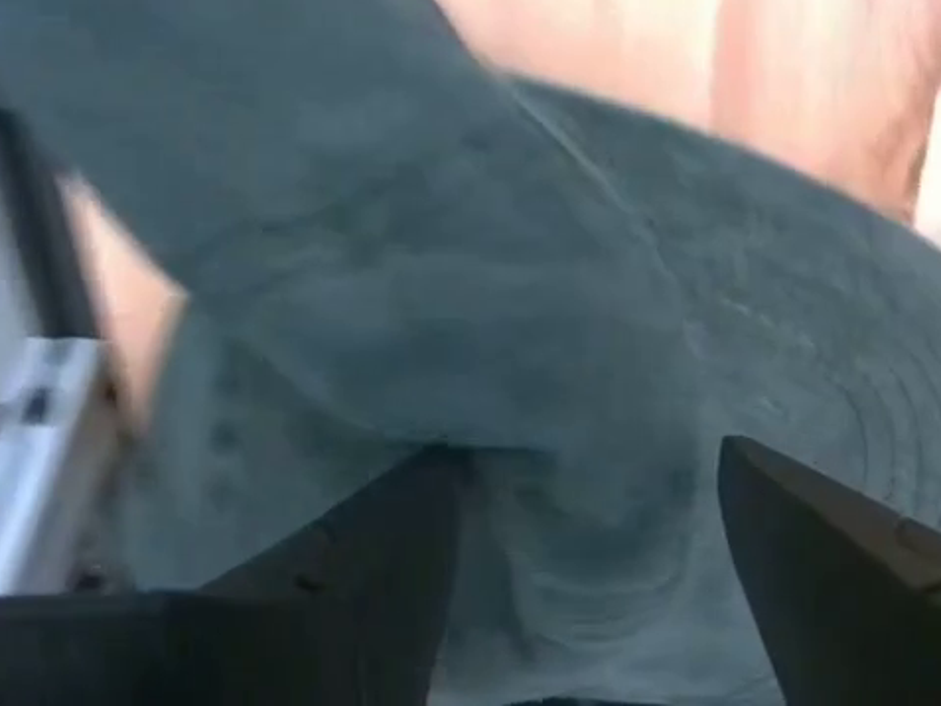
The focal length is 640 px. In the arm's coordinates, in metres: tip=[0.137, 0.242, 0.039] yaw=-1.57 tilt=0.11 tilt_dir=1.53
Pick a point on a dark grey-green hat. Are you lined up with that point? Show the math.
Dark grey-green hat: at (701, 332)
Where the gripper would land: (600, 425)
Offset right in the image ≈ 0.021 m
Offset up in the image ≈ 0.012 m
Image right, in the arm's axes = (cos(yaw), sin(yaw)) = (cos(-1.57), sin(-1.57)) = (0.001, -1.000)
Image up, in the arm's axes = (-sin(yaw), cos(yaw)) = (1.000, 0.001)
Move = offset right × image right + offset up × image up = 0.021 × (0.001, -1.000) + 0.012 × (1.000, 0.001) = (0.012, -0.021) m
Goal = tip + move = (0.137, 0.242) + (0.012, -0.021) = (0.149, 0.221) m
Distance to move = √(0.012² + (-0.021)²) = 0.024 m
Lined up (within 0.02 m)? 0.024 ≥ 0.02, so no
